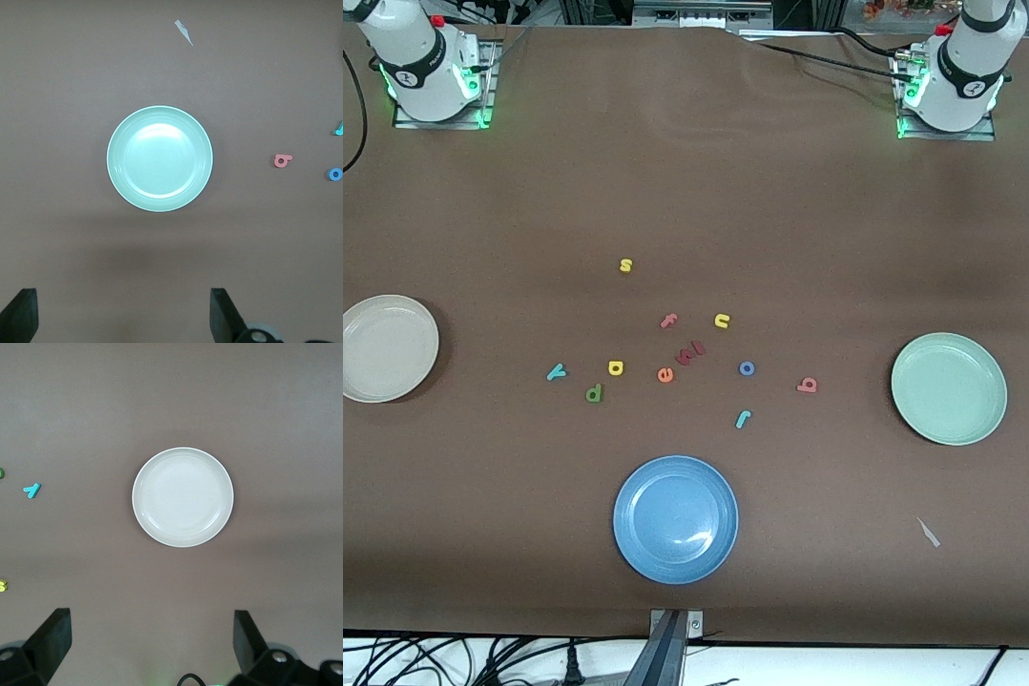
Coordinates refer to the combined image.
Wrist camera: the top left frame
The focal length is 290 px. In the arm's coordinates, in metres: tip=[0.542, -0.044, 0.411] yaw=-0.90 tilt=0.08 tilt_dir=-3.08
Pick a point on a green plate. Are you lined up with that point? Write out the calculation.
Green plate: pixel (160, 158)
Going straight down, the gripper lands at: (147, 184)
Error right in the image ≈ 0.026 m
Error up in the image ≈ 0.049 m
Image right, in the arm's axes = (cos(yaw), sin(yaw)) = (cos(-0.90), sin(-0.90)) = (0.622, -0.783)
Image up, in the arm's axes = (-sin(yaw), cos(yaw)) = (0.783, 0.622)
Move = error right × image right + error up × image up = 0.026 × (0.622, -0.783) + 0.049 × (0.783, 0.622) = (0.055, 0.010) m
New position = tip + move = (0.542, -0.044) + (0.055, 0.010) = (0.597, -0.034) m
Length of the move = √(0.055² + 0.010²) = 0.056 m
Lined up (within 0.02 m)? 0.056 ≥ 0.02, so no
